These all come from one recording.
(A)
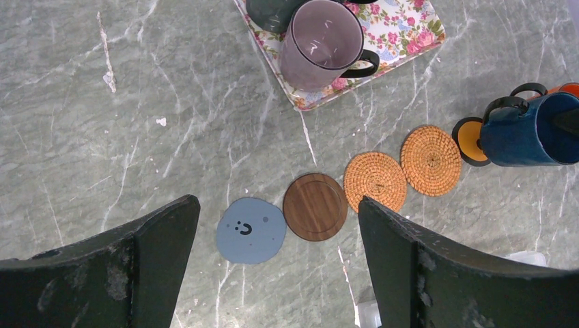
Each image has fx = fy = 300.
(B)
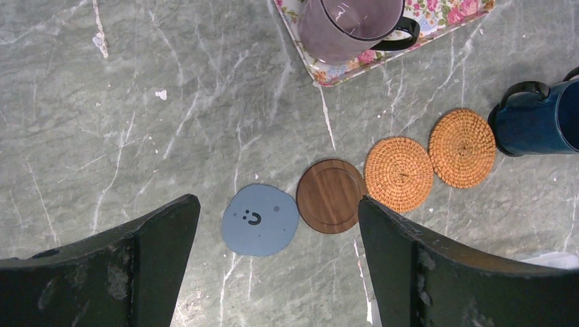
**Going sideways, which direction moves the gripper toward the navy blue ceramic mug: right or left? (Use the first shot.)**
right

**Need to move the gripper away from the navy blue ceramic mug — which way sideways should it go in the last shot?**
left

